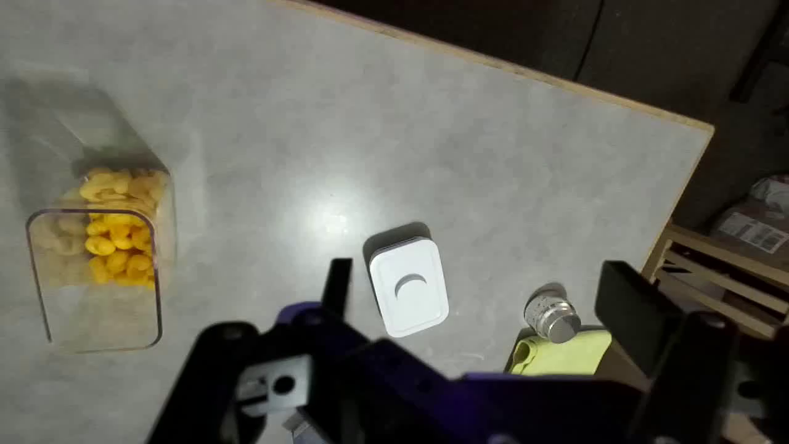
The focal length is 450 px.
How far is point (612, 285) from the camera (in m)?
0.15
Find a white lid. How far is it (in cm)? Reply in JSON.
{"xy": [407, 272], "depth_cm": 67.0}
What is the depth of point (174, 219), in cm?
56.9
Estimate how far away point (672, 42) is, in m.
1.59
